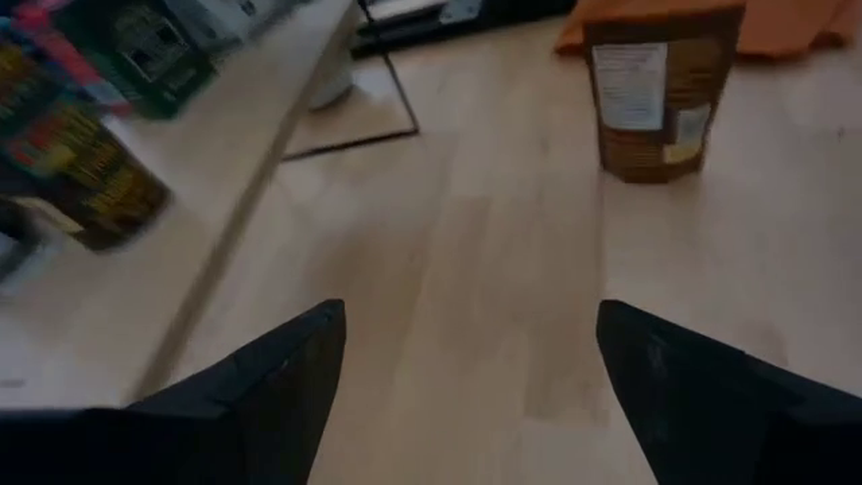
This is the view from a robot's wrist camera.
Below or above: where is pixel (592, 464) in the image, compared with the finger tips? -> In the image, pixel (592, 464) is below the finger tips.
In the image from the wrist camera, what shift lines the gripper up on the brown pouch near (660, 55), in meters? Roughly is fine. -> That's 0.12 metres to the right and 0.07 metres up.
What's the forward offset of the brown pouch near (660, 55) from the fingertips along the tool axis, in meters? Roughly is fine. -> Approx. 0.17 metres.
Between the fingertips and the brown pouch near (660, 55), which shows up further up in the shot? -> The brown pouch near (660, 55) is further up in the shot.
